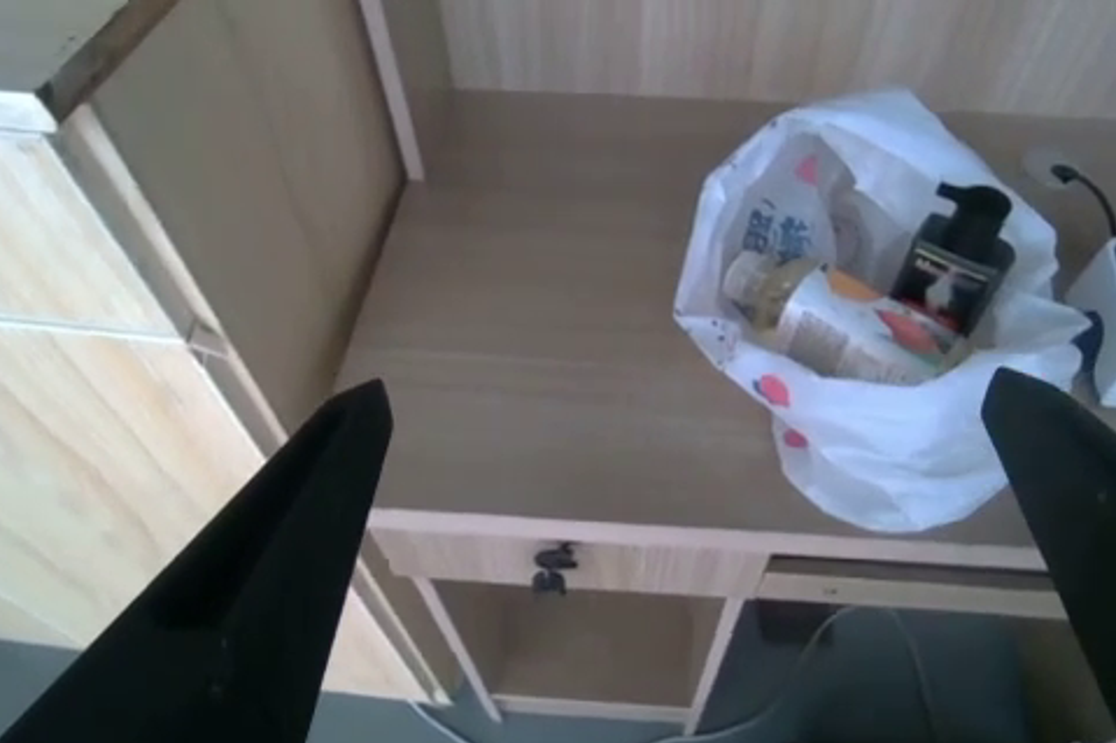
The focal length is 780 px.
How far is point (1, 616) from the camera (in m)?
0.987
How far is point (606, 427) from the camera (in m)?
0.540
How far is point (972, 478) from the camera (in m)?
0.445
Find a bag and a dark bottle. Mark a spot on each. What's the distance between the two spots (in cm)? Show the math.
Bag: at (888, 462), depth ≈ 45.0 cm
Dark bottle: at (963, 257), depth ≈ 49.9 cm
Offset in the image plane ≈ 14.6 cm
Depth offset = 49.9 - 45.0 = 4.9 cm
Straight-line distance = √(offset in the image plane² + depth offset²) = √(14.6² + 4.9²) = 15.4 cm
